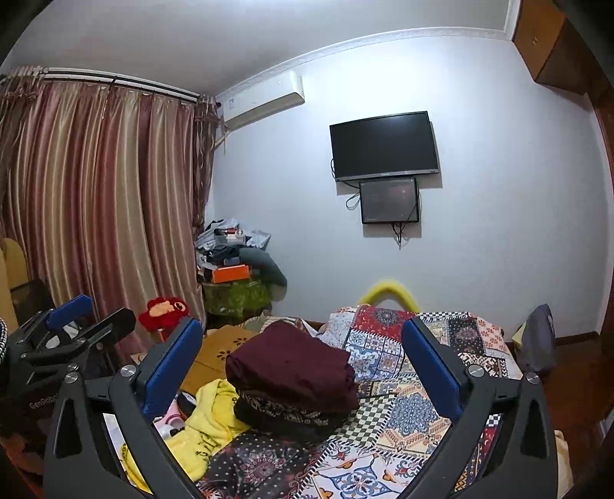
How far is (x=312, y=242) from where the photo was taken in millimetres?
1834

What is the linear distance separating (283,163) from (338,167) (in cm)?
51.7

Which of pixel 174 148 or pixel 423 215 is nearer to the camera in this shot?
pixel 423 215

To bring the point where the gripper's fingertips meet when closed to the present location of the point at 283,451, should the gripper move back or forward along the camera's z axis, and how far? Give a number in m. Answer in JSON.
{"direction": "forward", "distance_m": 0.263}

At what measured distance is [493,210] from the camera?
113.0cm

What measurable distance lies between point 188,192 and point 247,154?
64.1 centimetres

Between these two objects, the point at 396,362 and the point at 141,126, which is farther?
the point at 141,126

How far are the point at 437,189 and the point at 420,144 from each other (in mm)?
313

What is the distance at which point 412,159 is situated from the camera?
1.306 m

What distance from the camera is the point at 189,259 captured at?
1830 millimetres

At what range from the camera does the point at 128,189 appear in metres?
1.411

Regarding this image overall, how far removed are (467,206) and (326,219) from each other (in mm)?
1026

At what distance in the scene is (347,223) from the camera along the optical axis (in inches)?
65.75

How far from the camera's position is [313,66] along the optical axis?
5.080 feet

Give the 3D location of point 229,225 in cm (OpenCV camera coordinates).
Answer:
(-62.1, -25.2, 203.2)

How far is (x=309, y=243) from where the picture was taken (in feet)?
6.068

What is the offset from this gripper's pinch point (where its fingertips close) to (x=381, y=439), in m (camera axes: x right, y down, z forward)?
(0.174, 0.360, 0.239)

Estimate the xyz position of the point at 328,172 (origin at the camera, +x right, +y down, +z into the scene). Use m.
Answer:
(0.214, -0.605, 1.678)

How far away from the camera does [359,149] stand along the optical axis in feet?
4.809

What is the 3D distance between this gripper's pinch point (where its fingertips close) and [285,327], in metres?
0.511

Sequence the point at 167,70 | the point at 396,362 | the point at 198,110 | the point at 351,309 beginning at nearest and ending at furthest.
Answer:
the point at 396,362 < the point at 351,309 < the point at 167,70 < the point at 198,110

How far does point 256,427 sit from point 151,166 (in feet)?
6.296

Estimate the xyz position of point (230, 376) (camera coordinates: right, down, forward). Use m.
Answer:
(-0.144, 0.254, 0.431)

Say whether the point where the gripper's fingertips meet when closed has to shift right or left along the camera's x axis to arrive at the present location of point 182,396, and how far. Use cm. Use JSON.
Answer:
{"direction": "left", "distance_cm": 40.1}

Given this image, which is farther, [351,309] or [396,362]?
[351,309]

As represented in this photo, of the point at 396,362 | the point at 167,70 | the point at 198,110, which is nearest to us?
the point at 396,362

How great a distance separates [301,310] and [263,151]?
4.660 feet
